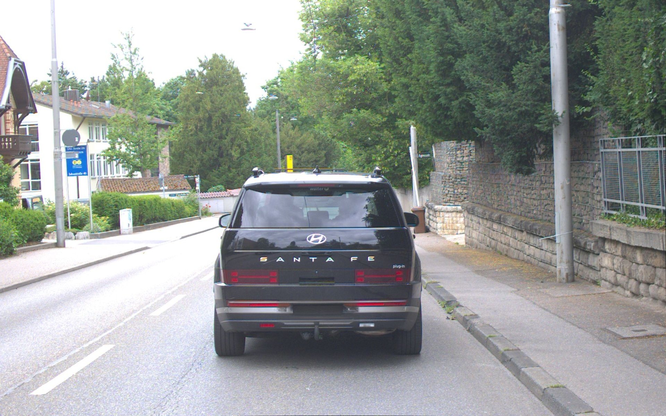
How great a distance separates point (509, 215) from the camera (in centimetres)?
2442

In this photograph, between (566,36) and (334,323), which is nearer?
(334,323)

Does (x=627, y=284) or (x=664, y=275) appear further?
(x=627, y=284)

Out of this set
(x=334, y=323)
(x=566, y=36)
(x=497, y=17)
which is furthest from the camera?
(x=497, y=17)

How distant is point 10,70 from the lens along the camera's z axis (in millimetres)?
65304

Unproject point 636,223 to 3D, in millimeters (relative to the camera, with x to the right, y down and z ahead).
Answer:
(3703, 238, 14405)

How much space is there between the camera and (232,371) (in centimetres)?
1052

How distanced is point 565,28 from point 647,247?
13.5 feet

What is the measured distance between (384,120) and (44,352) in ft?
129

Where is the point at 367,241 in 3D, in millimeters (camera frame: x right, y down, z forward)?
(308, 312, 9867)

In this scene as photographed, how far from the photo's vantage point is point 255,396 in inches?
366

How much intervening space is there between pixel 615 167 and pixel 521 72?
4.74m

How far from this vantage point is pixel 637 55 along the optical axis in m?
13.9

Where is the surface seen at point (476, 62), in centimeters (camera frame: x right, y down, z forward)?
(266, -256, 2161)

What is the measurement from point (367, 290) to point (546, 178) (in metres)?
11.6

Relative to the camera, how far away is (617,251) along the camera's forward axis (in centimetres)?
1516

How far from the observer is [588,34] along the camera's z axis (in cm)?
1760

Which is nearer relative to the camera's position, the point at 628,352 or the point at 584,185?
the point at 628,352

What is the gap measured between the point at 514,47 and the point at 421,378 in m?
9.29

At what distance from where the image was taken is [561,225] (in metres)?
19.8

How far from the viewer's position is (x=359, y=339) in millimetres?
9912

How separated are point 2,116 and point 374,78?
24087 millimetres

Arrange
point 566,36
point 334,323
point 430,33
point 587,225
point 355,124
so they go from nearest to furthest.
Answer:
point 334,323
point 566,36
point 587,225
point 430,33
point 355,124
